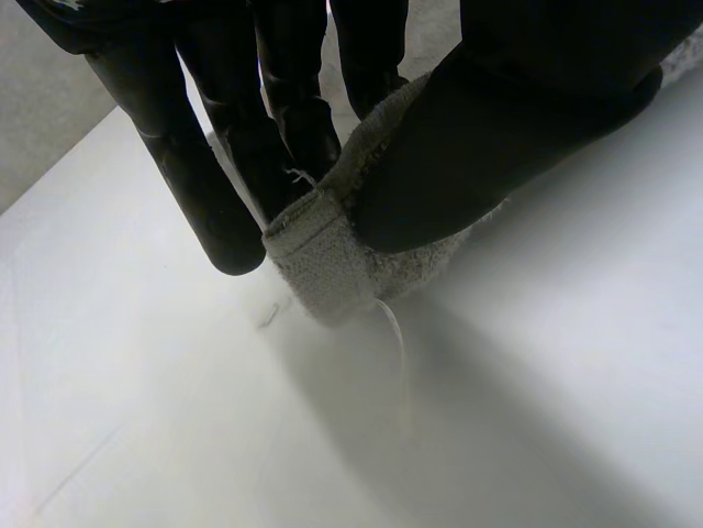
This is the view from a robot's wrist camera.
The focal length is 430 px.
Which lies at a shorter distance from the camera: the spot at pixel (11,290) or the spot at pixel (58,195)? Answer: The spot at pixel (11,290)
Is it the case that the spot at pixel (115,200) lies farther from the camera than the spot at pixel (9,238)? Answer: No
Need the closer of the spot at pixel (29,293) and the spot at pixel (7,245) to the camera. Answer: The spot at pixel (29,293)
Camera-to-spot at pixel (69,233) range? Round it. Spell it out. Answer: Fifty-one centimetres
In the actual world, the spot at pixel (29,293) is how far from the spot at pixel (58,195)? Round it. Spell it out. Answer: Sixteen centimetres
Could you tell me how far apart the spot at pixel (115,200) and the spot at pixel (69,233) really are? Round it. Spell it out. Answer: Seven centimetres
